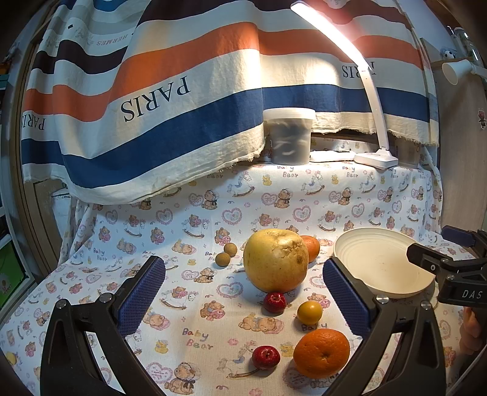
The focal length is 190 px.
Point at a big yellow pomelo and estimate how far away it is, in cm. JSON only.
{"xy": [275, 260], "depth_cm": 20.1}
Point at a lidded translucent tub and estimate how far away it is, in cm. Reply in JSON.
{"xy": [288, 136], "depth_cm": 31.7}
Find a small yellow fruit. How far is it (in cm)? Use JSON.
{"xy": [310, 312], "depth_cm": 16.3}
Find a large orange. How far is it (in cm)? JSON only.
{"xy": [321, 352], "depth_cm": 10.2}
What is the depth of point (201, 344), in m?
0.151
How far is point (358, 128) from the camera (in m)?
0.393
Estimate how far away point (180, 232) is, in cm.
34.4
